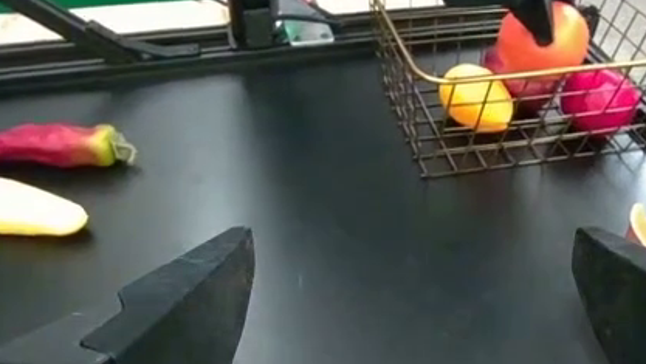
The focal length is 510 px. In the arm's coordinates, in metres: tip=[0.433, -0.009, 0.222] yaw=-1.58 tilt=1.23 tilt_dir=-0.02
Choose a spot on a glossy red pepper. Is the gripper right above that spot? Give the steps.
Glossy red pepper: pixel (62, 146)
Where the gripper would land: below the image
Offset right in the image ≈ -0.270 m
Offset up in the image ≈ 0.257 m
Image right, in the arm's axes = (cos(yaw), sin(yaw)) = (cos(-1.58), sin(-1.58)) = (-0.009, -1.000)
Image up, in the arm's axes = (-sin(yaw), cos(yaw)) = (1.000, -0.009)
Move = offset right × image right + offset up × image up = -0.270 × (-0.009, -1.000) + 0.257 × (1.000, -0.009) = (0.259, 0.268) m
Target = tip + move = (0.433, -0.009) + (0.259, 0.268) = (0.692, 0.259) m
Distance to move = √(0.259² + 0.268²) = 0.373 m
Lined up (within 0.02 m)? 0.373 ≥ 0.02, so no
